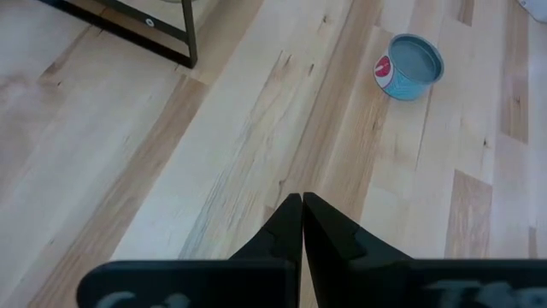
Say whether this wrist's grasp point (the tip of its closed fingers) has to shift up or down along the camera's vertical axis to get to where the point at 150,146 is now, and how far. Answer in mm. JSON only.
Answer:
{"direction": "up", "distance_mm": 28}

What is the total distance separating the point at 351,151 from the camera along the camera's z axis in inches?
10.76

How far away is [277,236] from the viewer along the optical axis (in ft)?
0.226

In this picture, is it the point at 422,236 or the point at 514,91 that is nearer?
the point at 422,236

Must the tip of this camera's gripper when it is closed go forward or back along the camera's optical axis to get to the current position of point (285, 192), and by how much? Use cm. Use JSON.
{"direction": "forward", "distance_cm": 13.6}

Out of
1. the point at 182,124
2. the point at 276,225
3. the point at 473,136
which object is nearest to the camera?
the point at 276,225

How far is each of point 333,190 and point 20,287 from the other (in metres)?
0.243

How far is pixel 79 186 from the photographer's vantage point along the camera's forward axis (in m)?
0.213

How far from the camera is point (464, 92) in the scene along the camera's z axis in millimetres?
333

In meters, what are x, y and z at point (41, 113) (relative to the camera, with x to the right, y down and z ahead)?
(-0.194, -0.036, 0.226)

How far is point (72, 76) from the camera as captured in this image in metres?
0.242

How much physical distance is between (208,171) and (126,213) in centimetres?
7.0

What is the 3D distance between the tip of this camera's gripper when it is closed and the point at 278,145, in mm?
153

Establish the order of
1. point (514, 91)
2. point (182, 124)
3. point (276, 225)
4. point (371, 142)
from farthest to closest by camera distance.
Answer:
1. point (514, 91)
2. point (371, 142)
3. point (182, 124)
4. point (276, 225)

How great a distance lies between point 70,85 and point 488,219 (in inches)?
16.38

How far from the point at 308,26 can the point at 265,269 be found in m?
0.331

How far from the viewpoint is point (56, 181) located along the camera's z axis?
211 mm

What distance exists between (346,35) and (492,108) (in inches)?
7.86

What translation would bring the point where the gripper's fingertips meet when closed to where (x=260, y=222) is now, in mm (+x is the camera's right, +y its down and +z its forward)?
(-24, 36, 122)

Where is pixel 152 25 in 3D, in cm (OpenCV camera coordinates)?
(-10.5, -11.1, 23.2)

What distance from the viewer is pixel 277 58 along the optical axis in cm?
29.4

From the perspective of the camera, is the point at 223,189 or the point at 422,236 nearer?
the point at 223,189

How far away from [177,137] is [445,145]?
0.909 feet

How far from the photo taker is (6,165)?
20.8cm

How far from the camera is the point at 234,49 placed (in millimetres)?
287

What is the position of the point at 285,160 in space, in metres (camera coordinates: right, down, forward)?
(0.009, 0.003, 0.256)

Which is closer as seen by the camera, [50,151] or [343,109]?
[50,151]
